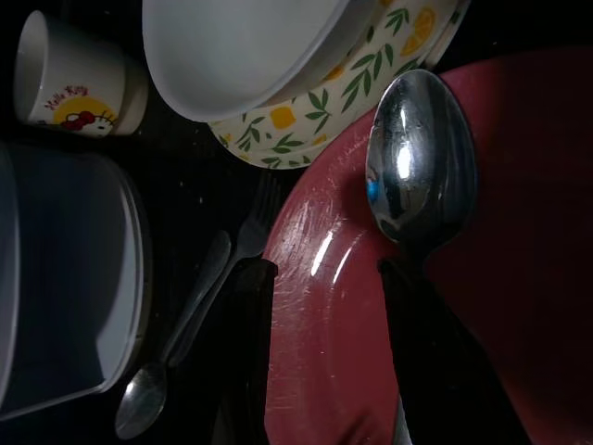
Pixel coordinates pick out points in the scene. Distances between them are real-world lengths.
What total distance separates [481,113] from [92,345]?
325mm

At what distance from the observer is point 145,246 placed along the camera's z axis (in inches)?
11.85

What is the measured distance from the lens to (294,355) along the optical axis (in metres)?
0.18

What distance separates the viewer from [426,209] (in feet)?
0.45

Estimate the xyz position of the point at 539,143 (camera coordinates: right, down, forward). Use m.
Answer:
(0.078, -0.024, 0.121)

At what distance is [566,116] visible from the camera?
4.49 inches

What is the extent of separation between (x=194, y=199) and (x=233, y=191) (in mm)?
48

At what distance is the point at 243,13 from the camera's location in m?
0.22

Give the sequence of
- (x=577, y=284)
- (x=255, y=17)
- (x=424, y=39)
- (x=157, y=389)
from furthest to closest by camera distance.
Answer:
(x=157, y=389) → (x=255, y=17) → (x=424, y=39) → (x=577, y=284)

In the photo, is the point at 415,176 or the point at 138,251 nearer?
the point at 415,176

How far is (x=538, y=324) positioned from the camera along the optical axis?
123mm

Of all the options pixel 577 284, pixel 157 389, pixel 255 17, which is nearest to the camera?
pixel 577 284

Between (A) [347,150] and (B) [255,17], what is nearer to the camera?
(A) [347,150]

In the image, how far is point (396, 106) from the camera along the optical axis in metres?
0.14

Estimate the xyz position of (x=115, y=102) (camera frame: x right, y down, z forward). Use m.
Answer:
(-0.148, -0.094, 0.303)

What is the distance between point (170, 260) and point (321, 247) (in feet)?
0.53

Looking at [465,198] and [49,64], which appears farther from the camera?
[49,64]

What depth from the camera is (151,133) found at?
330 mm

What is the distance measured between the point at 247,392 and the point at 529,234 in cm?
10.7

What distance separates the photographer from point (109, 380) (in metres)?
0.30

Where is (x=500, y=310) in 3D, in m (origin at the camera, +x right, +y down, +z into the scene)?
(0.070, 0.032, 0.130)

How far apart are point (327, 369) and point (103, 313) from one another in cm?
21.7

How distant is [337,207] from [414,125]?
52 mm
